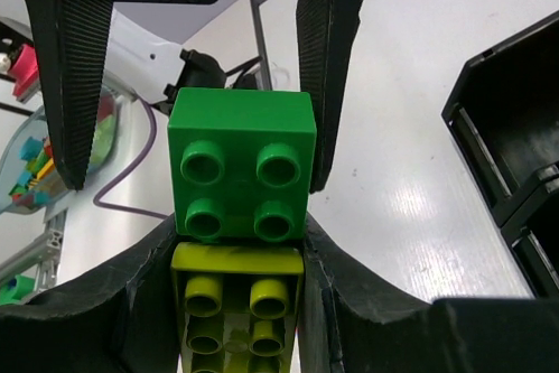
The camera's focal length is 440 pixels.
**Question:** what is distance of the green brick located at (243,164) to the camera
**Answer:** 9.9 cm

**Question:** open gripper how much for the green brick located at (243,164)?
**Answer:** 3.2 cm

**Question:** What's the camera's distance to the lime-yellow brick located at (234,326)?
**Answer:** 11.7 cm

